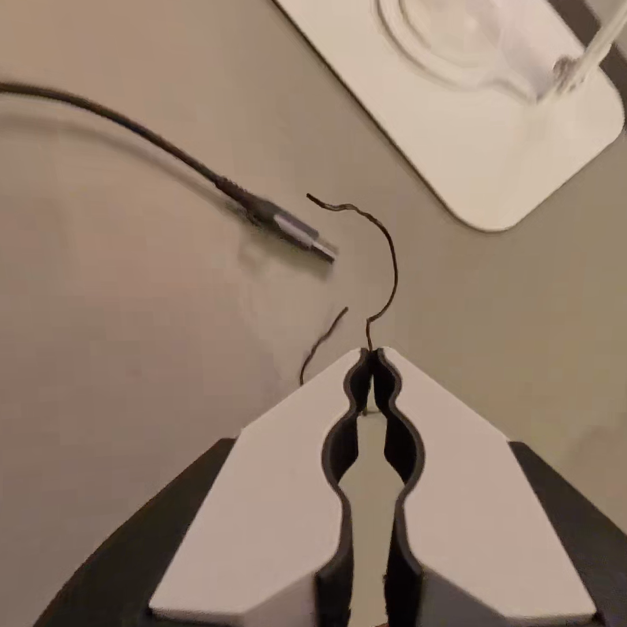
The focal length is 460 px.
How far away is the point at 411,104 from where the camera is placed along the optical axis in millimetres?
270

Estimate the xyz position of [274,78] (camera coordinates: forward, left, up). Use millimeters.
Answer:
(260, 15, 109)

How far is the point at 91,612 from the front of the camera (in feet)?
0.20

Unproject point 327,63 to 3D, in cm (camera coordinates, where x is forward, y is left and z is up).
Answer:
(26.9, -1.1, 12.2)

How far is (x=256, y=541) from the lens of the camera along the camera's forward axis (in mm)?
70

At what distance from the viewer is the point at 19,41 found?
23.7cm

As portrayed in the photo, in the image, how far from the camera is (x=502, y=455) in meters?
0.08

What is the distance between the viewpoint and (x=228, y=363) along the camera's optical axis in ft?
0.66

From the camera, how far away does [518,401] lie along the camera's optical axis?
0.22 meters

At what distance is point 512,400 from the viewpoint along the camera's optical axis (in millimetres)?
219

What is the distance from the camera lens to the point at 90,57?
0.24 m

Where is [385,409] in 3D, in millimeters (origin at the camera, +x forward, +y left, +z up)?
(123, -21, -28)
